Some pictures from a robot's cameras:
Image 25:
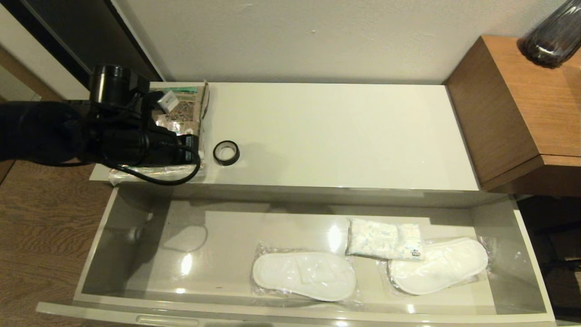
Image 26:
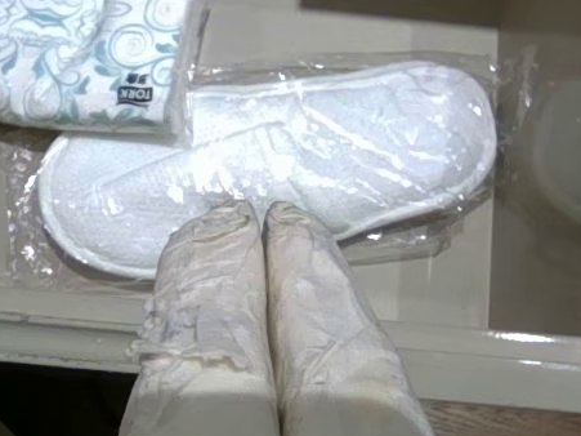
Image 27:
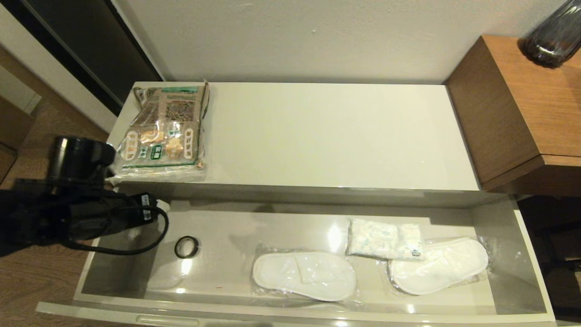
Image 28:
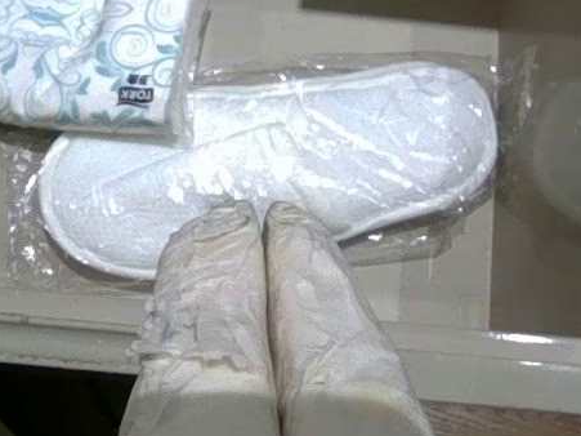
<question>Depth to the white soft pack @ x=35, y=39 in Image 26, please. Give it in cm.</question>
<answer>49.6</answer>
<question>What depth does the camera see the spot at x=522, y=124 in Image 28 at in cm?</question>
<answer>50.4</answer>
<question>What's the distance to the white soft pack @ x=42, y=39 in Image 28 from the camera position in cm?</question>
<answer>49.6</answer>
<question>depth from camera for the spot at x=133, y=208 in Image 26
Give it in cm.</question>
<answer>48.4</answer>
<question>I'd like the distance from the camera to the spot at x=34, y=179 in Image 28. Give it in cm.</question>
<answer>51.3</answer>
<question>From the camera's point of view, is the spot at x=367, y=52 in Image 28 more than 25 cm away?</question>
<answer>yes</answer>
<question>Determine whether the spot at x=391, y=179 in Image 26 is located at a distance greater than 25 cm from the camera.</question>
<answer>yes</answer>
